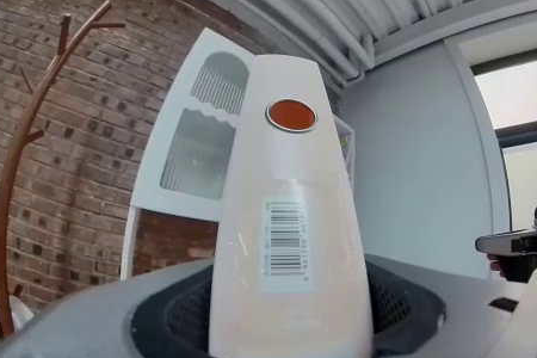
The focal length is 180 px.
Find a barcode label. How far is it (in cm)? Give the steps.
Position in the image: (285, 218)
Endpoints: (286, 197), (286, 290)
Apparent size = 290 - 197 = 93 px
Actual size ≈ 4.4 cm
Distance = focal length × actual size / apparent size = 180 × 4.4 / 93 = 8.5 cm
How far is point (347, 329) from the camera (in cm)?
6.0
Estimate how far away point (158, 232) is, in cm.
62.3
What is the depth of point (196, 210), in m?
0.462
